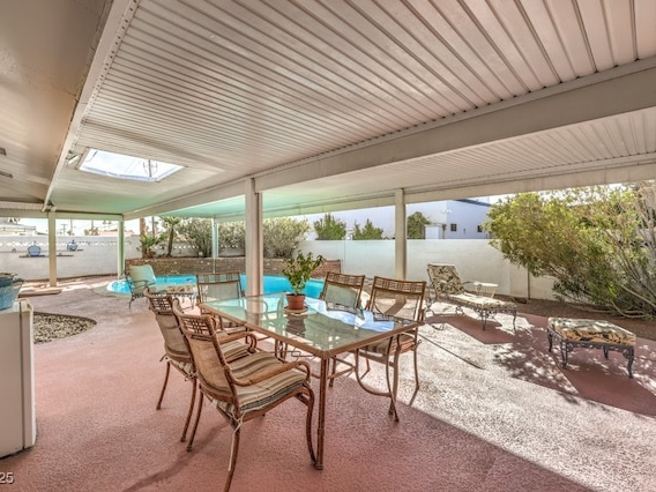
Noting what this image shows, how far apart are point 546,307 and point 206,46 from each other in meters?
7.98

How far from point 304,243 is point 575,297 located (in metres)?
8.87

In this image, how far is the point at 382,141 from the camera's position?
388cm

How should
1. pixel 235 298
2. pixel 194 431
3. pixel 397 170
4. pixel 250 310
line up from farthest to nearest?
pixel 397 170 > pixel 235 298 > pixel 250 310 > pixel 194 431

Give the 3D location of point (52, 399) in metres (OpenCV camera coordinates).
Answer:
(-2.53, 1.40, 2.84)

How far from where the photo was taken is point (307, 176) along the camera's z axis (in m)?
4.89

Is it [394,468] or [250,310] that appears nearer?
[394,468]

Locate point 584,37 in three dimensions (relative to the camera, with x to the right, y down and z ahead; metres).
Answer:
(1.62, -1.32, 2.07)

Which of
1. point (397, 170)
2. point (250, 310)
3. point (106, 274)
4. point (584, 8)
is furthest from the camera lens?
point (106, 274)

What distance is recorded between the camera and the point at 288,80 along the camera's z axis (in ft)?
8.17

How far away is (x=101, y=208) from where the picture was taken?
1110cm

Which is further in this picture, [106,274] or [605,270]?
[106,274]

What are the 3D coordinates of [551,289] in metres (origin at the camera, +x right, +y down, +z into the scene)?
(5.23, 1.01, 7.67)

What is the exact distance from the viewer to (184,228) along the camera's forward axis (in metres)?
15.1

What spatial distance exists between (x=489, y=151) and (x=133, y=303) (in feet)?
25.2

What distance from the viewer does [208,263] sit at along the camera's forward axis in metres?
13.3

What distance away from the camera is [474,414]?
270 cm

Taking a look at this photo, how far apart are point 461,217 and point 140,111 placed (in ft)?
53.0

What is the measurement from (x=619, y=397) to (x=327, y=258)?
9.62 meters

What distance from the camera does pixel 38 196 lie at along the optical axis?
846cm

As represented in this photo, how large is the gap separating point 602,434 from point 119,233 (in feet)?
48.8

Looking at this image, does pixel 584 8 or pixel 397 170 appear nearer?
pixel 584 8

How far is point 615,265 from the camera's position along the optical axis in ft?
20.7
